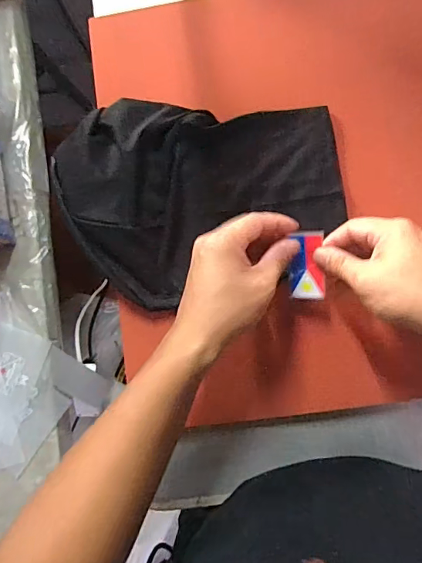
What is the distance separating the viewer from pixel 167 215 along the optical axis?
17.94 inches

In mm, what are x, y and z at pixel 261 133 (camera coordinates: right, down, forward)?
(54, -159, 452)

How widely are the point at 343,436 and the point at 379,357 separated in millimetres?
90

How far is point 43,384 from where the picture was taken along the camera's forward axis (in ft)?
2.069

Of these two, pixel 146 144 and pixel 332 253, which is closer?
pixel 332 253

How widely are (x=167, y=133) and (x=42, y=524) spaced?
34.2cm

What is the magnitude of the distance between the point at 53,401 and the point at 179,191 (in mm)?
360

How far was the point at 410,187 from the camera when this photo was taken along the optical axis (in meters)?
0.446

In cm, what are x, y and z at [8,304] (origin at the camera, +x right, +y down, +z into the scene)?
(-28.4, 3.0, 64.3)

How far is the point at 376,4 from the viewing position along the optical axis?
18.04 inches

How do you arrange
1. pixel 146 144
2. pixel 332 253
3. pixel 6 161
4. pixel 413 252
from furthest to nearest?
pixel 6 161, pixel 146 144, pixel 332 253, pixel 413 252

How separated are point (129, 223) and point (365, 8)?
1.178 feet

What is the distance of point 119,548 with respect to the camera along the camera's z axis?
0.337 metres

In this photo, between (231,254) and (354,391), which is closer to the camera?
(231,254)

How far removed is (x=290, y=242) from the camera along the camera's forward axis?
0.389 m

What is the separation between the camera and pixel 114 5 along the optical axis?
1.674 feet

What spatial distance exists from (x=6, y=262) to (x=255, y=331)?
0.396 m

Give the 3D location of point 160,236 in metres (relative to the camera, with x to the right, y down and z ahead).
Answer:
(-0.052, -0.048, 0.457)

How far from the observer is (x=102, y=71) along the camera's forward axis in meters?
0.490

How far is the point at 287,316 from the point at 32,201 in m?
0.425

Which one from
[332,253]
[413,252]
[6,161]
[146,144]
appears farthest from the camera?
[6,161]

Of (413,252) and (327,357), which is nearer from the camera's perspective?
(413,252)

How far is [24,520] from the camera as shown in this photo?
32.2cm
